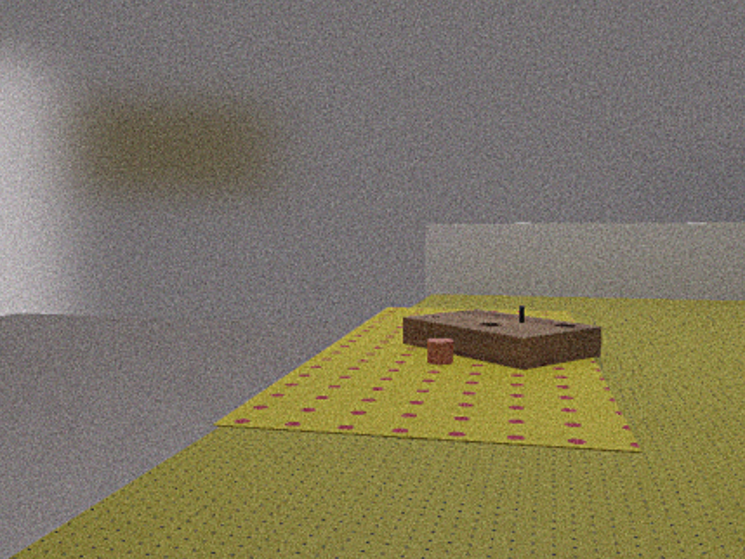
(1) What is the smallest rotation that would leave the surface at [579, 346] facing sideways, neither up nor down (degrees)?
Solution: 0 degrees
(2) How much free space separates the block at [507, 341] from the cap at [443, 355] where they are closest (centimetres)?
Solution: 2.3 centimetres
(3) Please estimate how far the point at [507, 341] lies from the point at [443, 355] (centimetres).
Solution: 5.9 centimetres
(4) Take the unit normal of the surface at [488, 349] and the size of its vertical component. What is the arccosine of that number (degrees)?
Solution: 90 degrees
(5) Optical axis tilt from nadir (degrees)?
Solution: 85 degrees
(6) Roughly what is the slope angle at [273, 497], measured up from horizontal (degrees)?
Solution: 0 degrees
